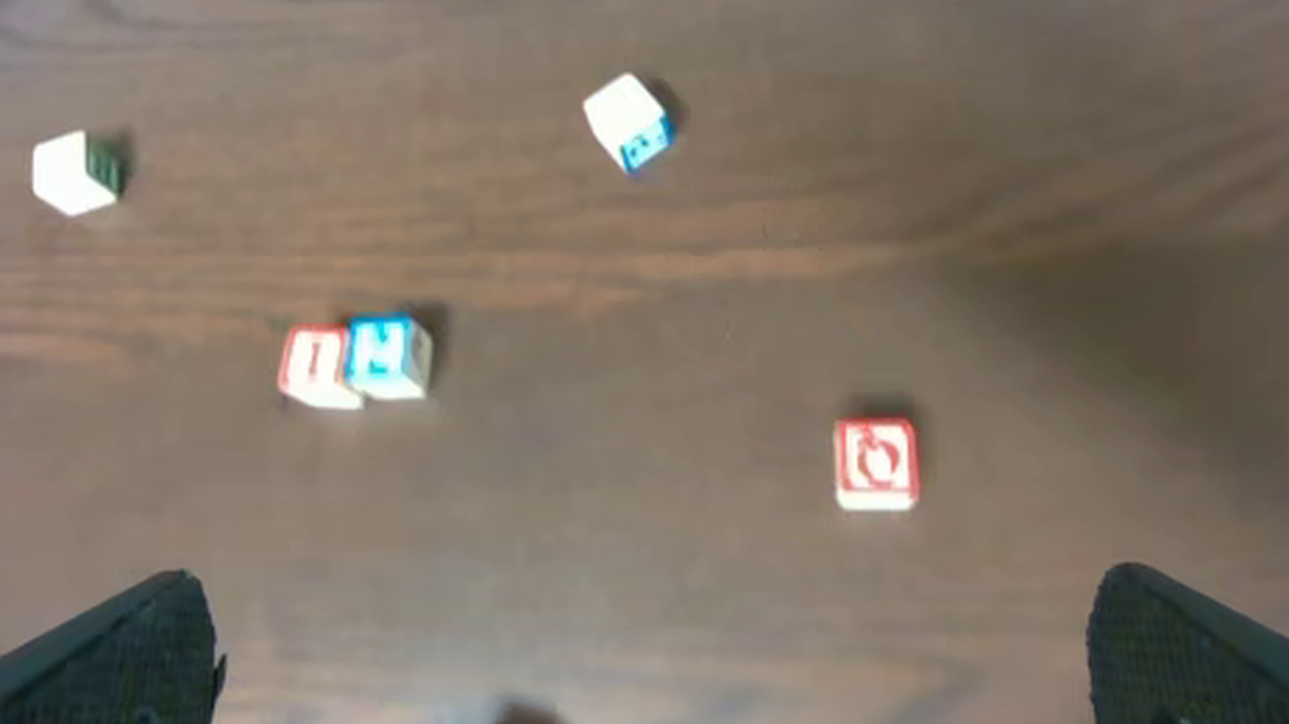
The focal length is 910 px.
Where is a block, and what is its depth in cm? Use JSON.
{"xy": [878, 441], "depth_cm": 36.9}
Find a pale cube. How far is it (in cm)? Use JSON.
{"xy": [79, 168], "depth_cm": 49.0}
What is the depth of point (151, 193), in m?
0.514
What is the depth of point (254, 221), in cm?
49.5
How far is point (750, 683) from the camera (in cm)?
37.1
